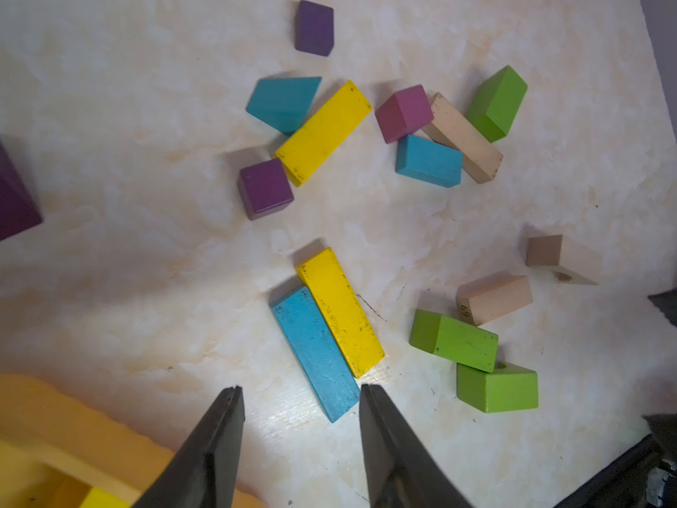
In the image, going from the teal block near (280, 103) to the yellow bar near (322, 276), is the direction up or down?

down

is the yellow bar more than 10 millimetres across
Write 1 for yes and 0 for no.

1

